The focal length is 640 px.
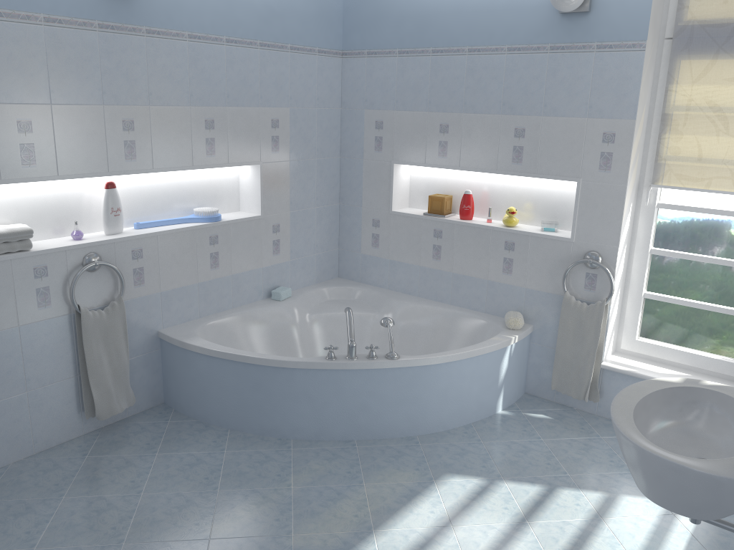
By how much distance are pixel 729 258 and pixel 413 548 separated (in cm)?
220

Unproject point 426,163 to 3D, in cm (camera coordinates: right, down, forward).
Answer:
(38, -71, 407)

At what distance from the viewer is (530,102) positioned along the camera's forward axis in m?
3.57

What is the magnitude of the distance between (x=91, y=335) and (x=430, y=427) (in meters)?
1.81

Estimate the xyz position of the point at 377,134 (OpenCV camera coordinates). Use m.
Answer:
(0.07, -0.95, 4.27)

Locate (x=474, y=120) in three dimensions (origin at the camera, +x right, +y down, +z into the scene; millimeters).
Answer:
(643, -926, 3812)

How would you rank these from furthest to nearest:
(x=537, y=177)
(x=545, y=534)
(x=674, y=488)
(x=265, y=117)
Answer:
(x=265, y=117) > (x=537, y=177) > (x=545, y=534) > (x=674, y=488)

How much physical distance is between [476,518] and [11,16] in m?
2.91

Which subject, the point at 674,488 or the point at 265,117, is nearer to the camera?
the point at 674,488

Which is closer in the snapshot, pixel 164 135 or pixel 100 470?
pixel 100 470

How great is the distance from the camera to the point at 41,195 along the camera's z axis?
311 centimetres

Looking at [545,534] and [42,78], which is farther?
[42,78]

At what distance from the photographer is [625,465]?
3.18 metres

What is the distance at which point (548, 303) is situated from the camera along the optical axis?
12.3 ft

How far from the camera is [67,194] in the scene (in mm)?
3207

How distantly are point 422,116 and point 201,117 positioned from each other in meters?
1.37

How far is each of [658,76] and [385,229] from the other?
189 centimetres

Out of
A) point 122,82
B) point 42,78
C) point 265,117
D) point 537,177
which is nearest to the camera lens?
point 42,78

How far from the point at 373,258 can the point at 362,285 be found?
213 mm

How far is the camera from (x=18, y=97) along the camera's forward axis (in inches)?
109

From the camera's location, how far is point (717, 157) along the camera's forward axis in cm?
321

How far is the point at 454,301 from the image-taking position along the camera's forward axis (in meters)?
4.14

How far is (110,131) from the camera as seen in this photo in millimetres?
3123
